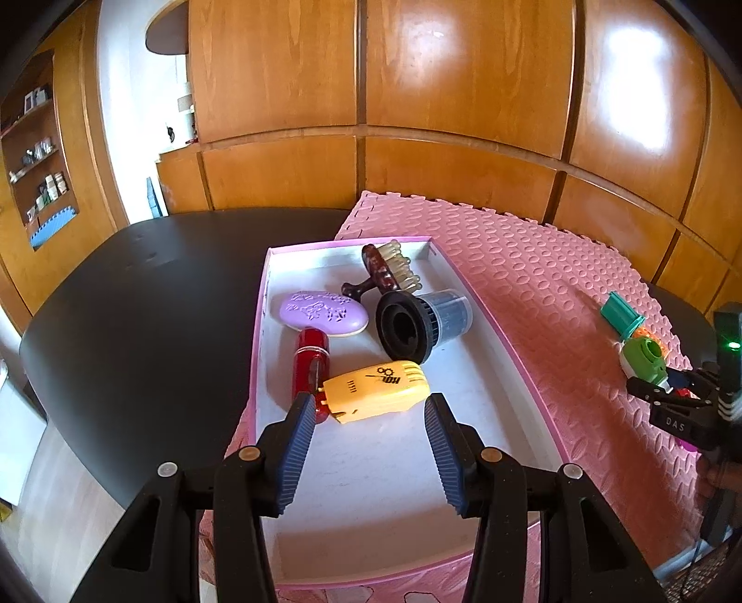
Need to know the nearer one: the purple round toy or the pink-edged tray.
The pink-edged tray.
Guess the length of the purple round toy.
Roughly 75 millimeters.
